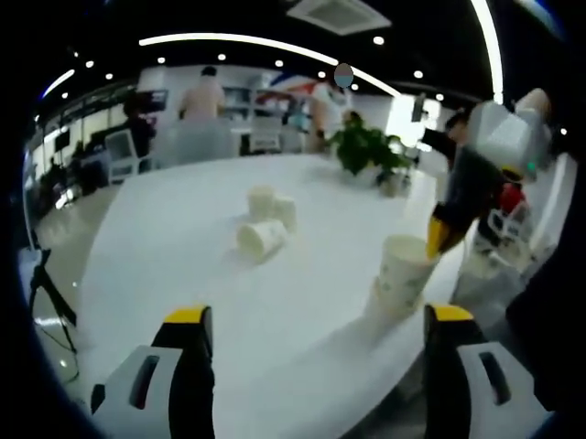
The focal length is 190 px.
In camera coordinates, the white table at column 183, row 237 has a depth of 15.0 inches.
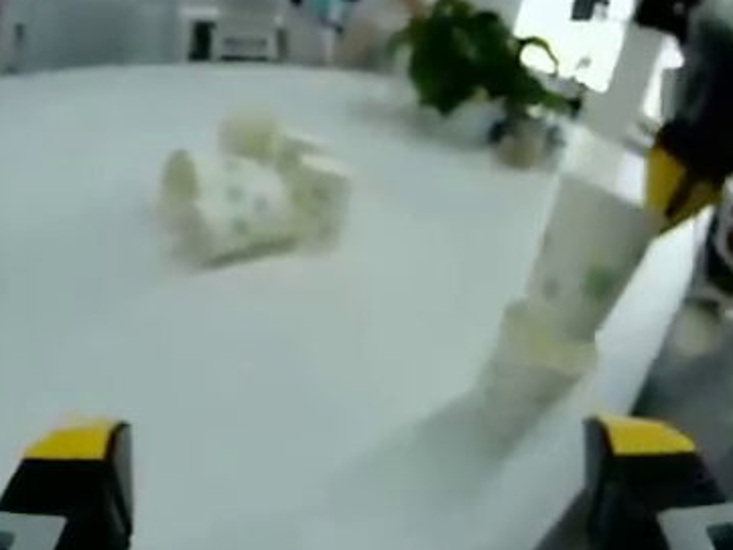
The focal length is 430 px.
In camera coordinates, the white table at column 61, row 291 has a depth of 11.0 inches.
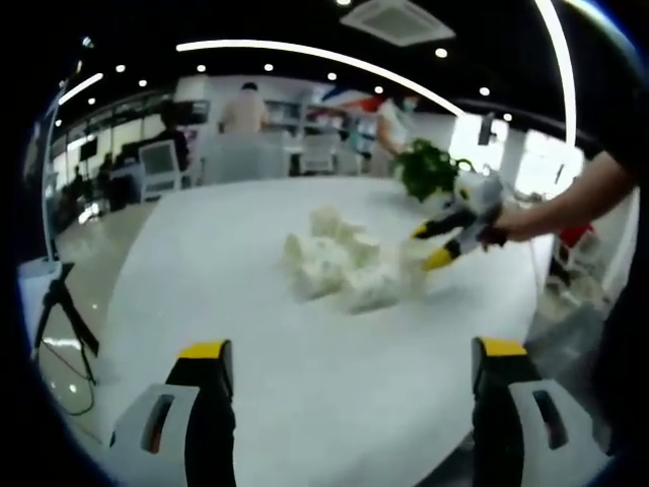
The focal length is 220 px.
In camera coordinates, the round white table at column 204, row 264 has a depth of 15.0 inches.
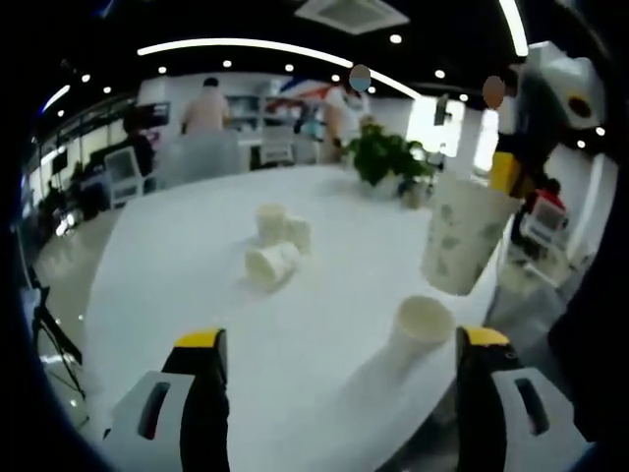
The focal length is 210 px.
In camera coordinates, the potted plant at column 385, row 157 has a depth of 28.6 inches.
